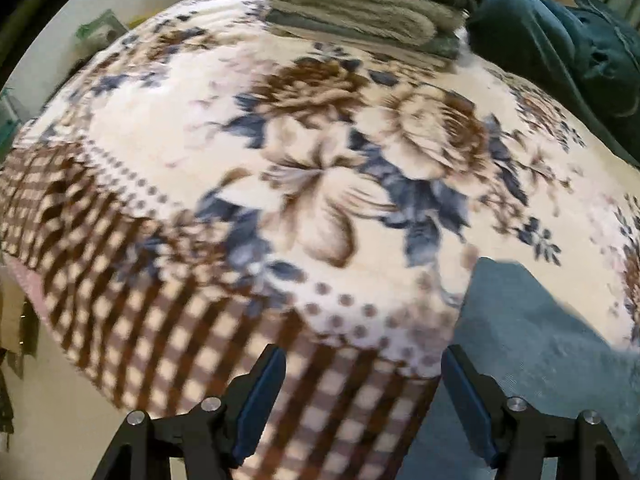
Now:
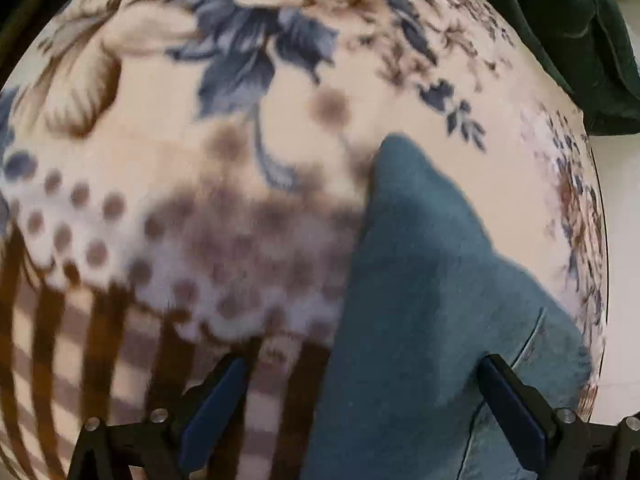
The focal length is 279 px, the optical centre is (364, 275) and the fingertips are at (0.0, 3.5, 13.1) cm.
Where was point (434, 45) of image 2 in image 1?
[524, 185]
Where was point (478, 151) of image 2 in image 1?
[555, 266]
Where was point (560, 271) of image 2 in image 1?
[621, 341]
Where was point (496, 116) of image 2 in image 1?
[569, 230]
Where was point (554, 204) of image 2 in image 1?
[619, 288]
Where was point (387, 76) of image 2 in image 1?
[498, 228]
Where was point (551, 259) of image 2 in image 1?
[613, 332]
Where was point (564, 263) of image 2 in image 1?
[626, 334]
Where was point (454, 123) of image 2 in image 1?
[539, 251]
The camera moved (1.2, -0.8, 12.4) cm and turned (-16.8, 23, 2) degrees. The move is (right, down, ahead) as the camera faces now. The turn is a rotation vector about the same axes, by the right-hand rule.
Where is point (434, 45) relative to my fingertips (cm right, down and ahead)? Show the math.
Same point in image 1: (524, 185)
Lens distortion: too large to triangulate
Estimated depth ≈ 16.5 cm
Right of the camera ≈ 5.8 cm
Down from the camera ≈ -18.9 cm
Offset = (right, down, depth) - fingertips = (5.8, -18.9, 16.5) - (0.0, 3.5, 13.1) = (5.8, -22.4, 3.4) cm
Would closing now pinch that exact spot? no
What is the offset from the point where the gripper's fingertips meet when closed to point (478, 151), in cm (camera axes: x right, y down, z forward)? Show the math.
Same point in image 1: (555, 266)
Lens distortion: too large to triangulate
Estimated depth ≈ 17.4 cm
Right of the camera ≈ 8.2 cm
Down from the camera ≈ -8.9 cm
Offset = (right, down, depth) - fingertips = (8.2, -8.9, 17.4) - (0.0, 3.5, 13.1) = (8.2, -12.4, 4.3) cm
Would closing now pinch that exact spot? no
